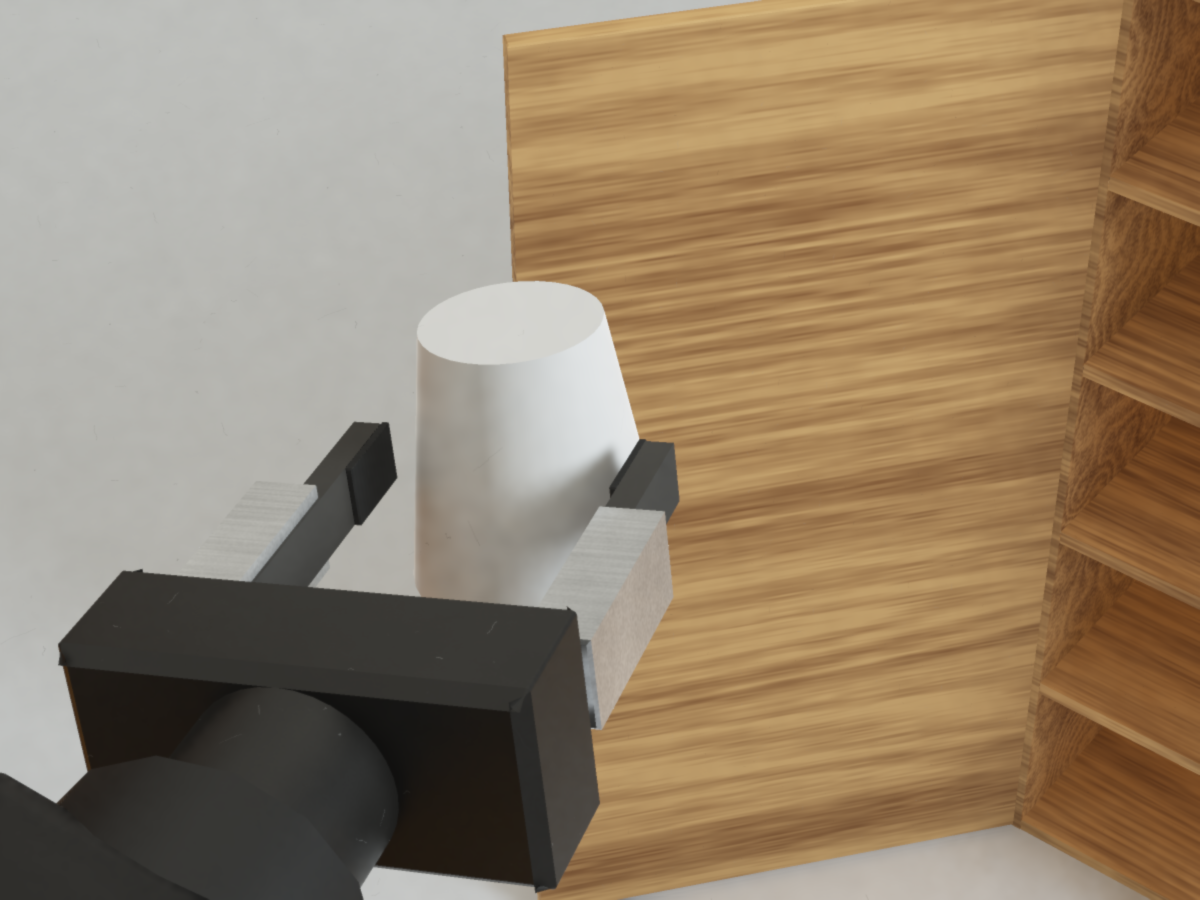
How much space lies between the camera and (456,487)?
0.76 metres

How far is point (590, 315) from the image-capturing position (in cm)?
76.1

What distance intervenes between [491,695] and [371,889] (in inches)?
54.71

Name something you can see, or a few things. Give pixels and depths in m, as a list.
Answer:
- cup [512, 438]: 0.747 m

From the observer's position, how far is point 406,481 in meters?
2.33

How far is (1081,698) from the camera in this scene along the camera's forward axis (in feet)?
6.22

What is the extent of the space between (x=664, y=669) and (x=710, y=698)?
5.0cm

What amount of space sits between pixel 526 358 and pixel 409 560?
1517mm

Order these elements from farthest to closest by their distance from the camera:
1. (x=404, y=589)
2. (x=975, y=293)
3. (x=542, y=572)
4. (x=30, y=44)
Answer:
1. (x=30, y=44)
2. (x=404, y=589)
3. (x=975, y=293)
4. (x=542, y=572)

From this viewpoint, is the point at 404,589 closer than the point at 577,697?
No

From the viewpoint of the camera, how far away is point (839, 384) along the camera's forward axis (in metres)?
1.68

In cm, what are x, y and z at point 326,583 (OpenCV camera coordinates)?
(-23.1, 11.3, 222.6)

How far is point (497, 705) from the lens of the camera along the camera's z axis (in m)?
0.61

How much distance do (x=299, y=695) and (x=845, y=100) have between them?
3.209 ft

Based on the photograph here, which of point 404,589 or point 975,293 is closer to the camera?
point 975,293

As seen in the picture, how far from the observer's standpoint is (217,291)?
100.07 inches

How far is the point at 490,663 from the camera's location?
2.048 feet

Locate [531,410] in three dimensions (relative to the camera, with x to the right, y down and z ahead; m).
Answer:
(-0.019, -0.011, 0.744)
